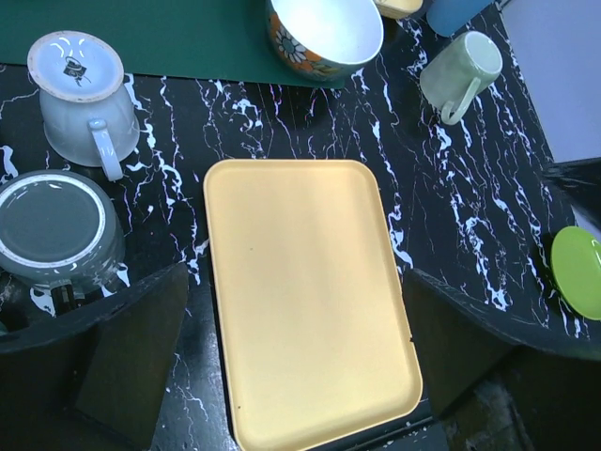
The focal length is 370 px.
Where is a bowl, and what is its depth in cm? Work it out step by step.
Position in the image: (326, 39)
Opposite edges: (270, 40), (382, 40)
Span in pixels = 382 − 270 = 112 px
Real span ≈ 14.3 cm
Distance from the camera = focal length × real span ÷ span in pixels = 370 × 14.3 ÷ 112 = 47.2 cm
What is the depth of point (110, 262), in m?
0.30
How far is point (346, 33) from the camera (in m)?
0.48
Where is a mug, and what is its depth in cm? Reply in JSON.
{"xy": [466, 68], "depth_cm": 50.9}
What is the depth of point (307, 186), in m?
0.45
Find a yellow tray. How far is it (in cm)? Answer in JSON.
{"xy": [322, 368], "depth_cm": 39.1}
